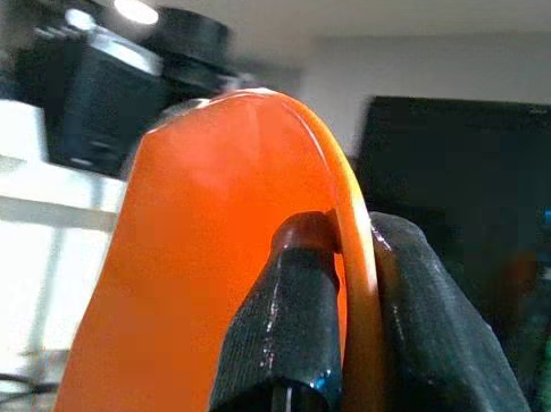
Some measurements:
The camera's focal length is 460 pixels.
Operator: Is the surface at [334, 324] in excess of 1 inch from the lens? Format: JSON
Robot: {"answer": true}
Operator: How much larger is the depth of the surface at [8, 223] than that of the surface at [240, 132] in inches? Format: JSON
Robot: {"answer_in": 13.2}
Operator: Which is closer: the surface at [318, 261], the surface at [188, 14]? Format: JSON
Robot: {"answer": "surface at [318, 261]"}
Operator: In terms of distance from the camera, does the surface at [367, 343] exceed the surface at [9, 160]? Format: JSON
Robot: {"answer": false}
Operator: How distant is the surface at [318, 261] from the surface at [188, 14] in inches? Format: JSON
Robot: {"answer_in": 30.3}
